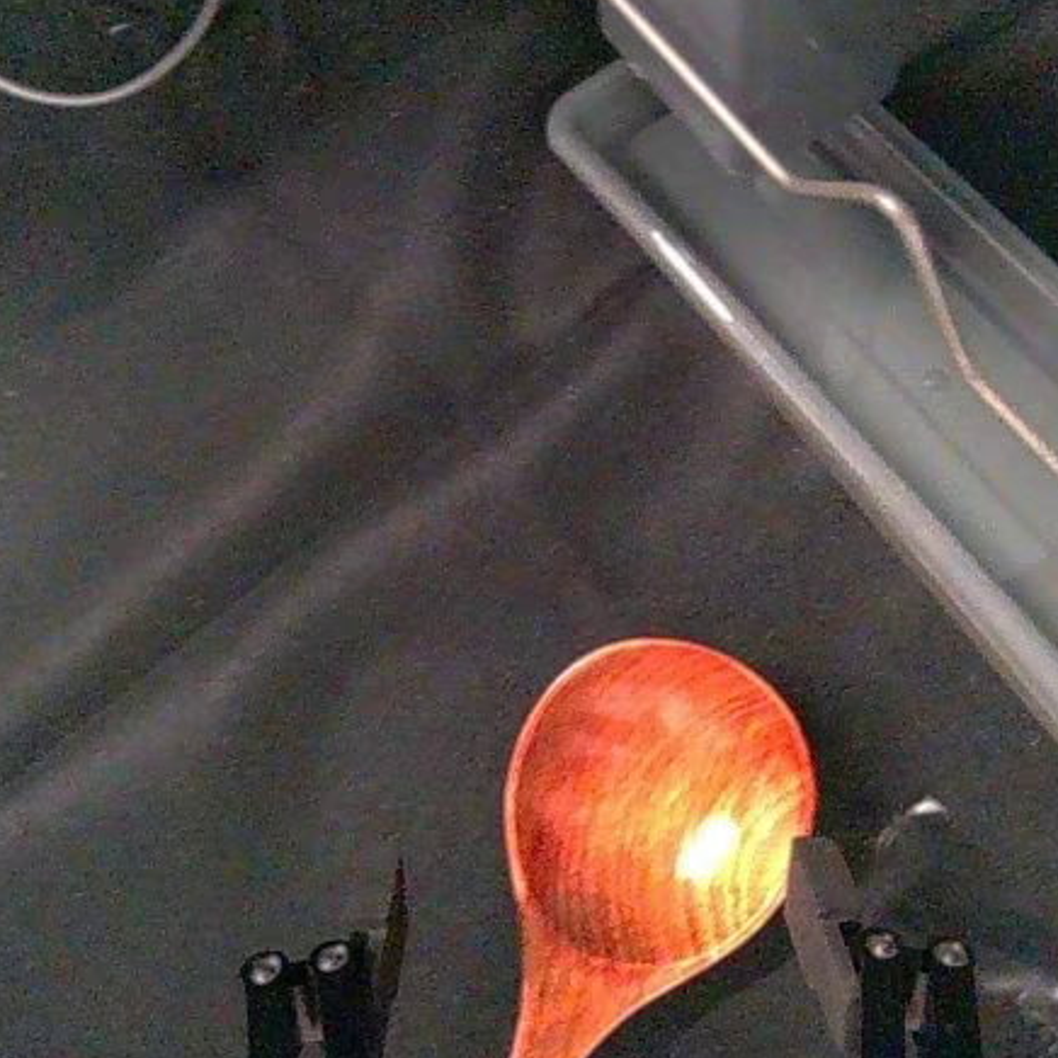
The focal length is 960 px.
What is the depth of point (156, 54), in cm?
30.2
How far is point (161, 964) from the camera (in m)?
0.220
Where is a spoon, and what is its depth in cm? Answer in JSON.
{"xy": [661, 775], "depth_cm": 20.2}
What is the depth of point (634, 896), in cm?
19.8
